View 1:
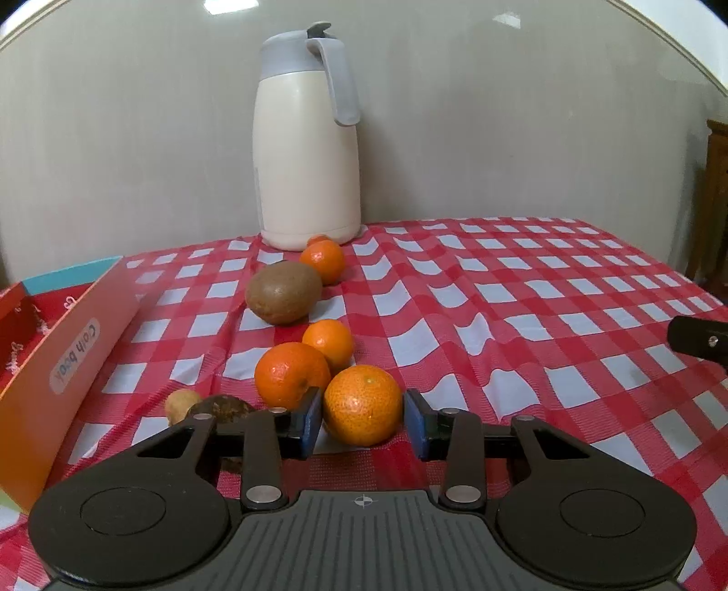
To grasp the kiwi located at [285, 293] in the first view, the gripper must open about 0.06 metres.
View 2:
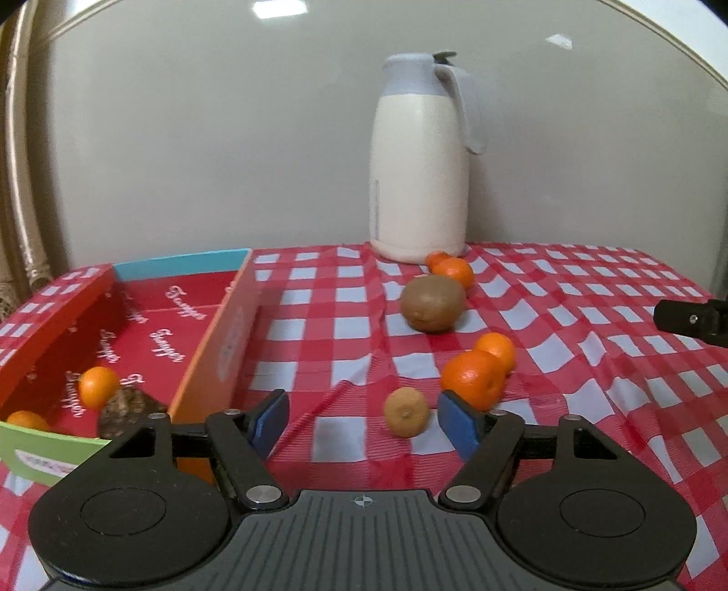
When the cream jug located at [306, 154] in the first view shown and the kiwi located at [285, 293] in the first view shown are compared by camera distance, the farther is the cream jug.
